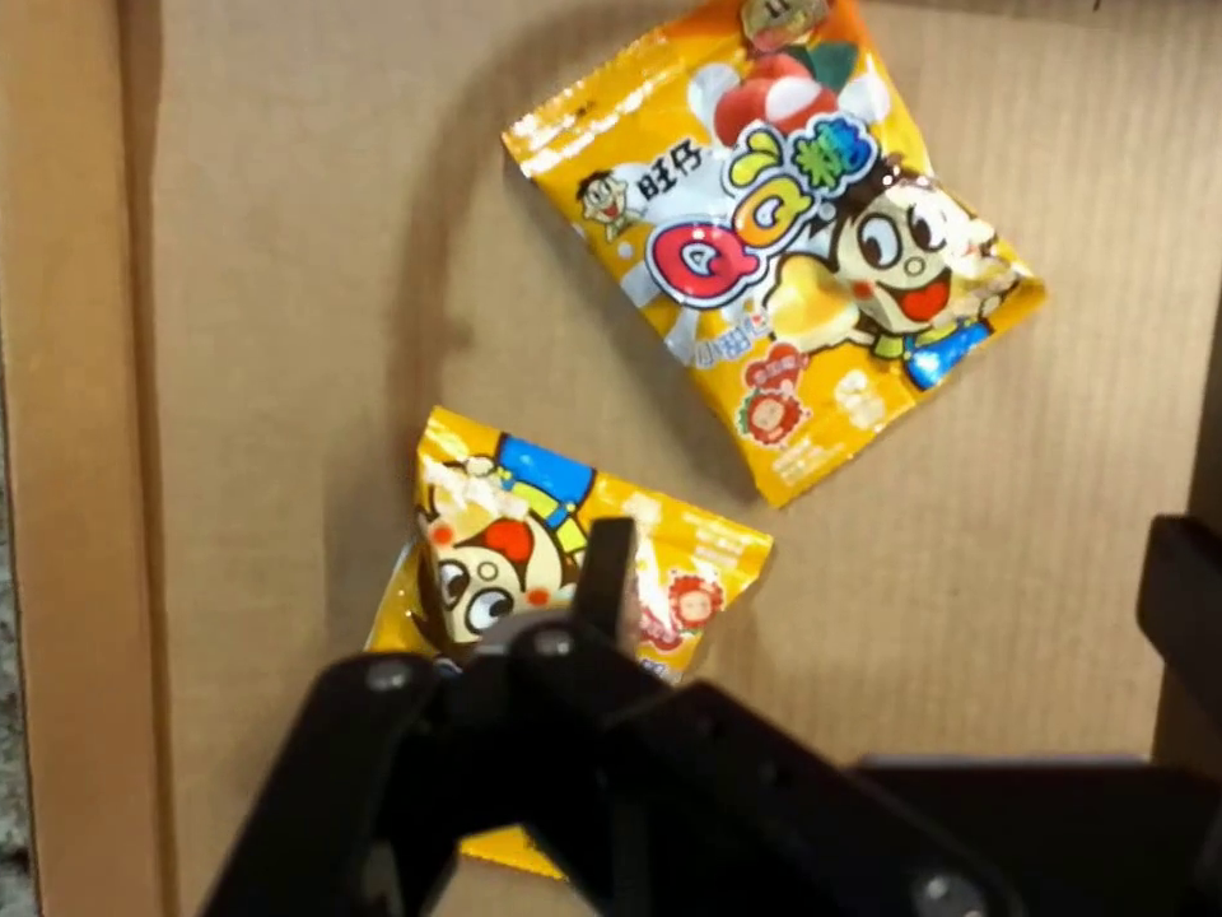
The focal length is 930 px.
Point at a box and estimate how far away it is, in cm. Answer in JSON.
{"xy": [289, 263], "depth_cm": 22.1}
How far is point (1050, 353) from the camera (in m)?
0.25
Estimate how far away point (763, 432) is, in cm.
23.2
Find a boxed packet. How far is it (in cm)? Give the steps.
Pixel: (731, 167)
Edges: (645, 318), (911, 120)
Apparent span = √((911 - 645)² + (318 - 120)²) = 332 px
Actual span ≈ 7.8 cm
Distance = focal length × actual span / apparent span = 930 × 7.8 / 332 = 21.8 cm
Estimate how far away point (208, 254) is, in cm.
21.8
